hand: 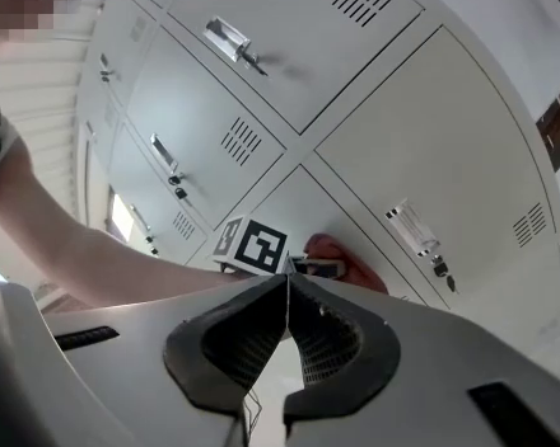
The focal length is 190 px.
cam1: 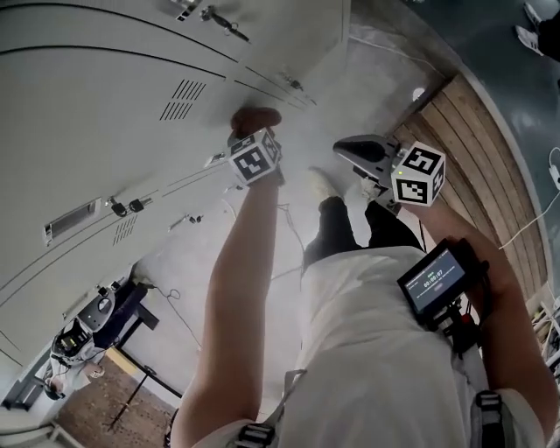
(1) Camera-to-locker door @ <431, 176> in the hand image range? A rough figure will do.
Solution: About 227 millimeters.
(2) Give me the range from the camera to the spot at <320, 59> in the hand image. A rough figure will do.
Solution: I'd estimate 206 millimeters.
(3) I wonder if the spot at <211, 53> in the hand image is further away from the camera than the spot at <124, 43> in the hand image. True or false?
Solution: false
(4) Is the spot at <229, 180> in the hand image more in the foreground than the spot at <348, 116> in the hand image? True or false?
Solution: false
